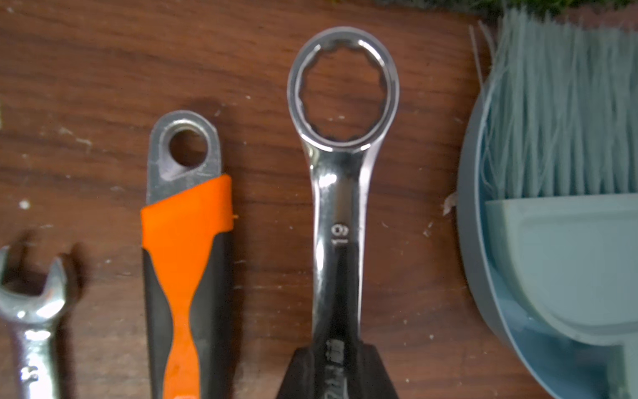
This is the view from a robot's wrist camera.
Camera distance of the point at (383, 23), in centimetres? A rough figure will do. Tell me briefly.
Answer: The distance from the camera to the point at (383, 23) is 12 centimetres.
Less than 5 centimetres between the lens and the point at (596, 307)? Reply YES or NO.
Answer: NO.
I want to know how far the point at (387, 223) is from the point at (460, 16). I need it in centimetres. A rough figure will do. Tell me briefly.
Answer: A string stretched from the point at (387, 223) to the point at (460, 16) would measure 9 centimetres.
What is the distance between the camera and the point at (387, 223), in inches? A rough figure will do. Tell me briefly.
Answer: Looking through the camera, the point at (387, 223) is about 5 inches away.
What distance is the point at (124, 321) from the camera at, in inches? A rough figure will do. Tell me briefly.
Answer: Along the camera's viewing axis, the point at (124, 321) is 4 inches out.
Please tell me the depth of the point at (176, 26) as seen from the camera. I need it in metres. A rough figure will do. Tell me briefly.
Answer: The point at (176, 26) has a depth from the camera of 0.11 metres.
